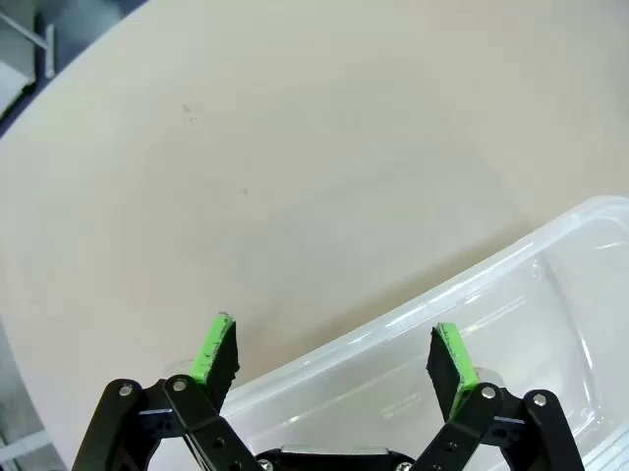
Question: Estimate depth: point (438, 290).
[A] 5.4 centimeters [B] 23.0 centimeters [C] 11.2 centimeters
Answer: [B] 23.0 centimeters

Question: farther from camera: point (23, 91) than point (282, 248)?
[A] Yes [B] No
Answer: [A] Yes

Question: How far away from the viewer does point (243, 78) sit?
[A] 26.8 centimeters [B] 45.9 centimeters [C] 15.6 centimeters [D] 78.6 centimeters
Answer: [A] 26.8 centimeters

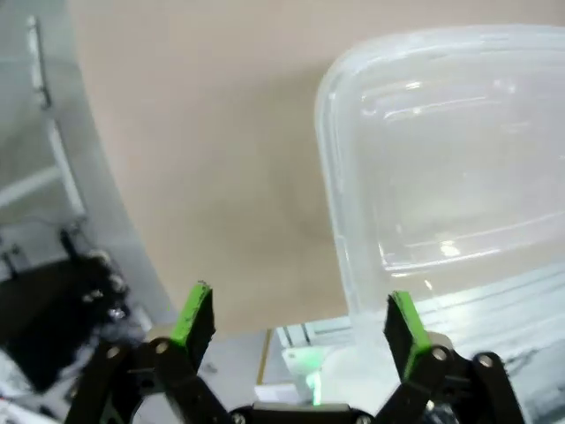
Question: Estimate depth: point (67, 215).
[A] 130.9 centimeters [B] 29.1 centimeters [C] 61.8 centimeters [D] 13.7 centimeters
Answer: [A] 130.9 centimeters

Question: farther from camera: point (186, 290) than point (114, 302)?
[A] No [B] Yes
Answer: [A] No

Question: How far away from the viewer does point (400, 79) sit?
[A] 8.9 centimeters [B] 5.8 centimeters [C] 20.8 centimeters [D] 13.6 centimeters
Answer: [C] 20.8 centimeters

